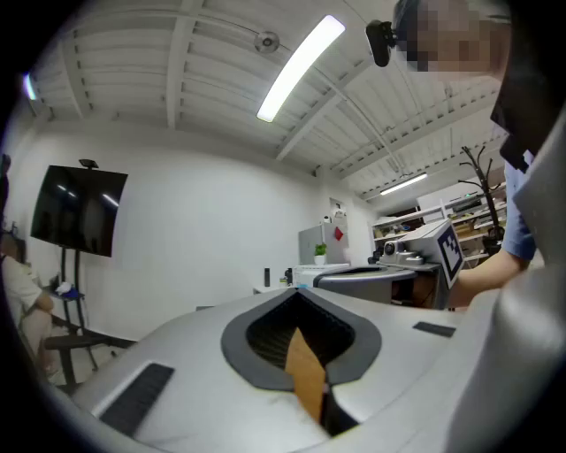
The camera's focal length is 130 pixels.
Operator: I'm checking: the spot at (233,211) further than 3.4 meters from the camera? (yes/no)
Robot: No.
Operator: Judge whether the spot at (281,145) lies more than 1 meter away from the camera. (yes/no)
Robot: Yes.
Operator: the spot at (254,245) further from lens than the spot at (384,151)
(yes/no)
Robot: No.
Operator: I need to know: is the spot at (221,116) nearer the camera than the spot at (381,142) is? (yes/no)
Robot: Yes.
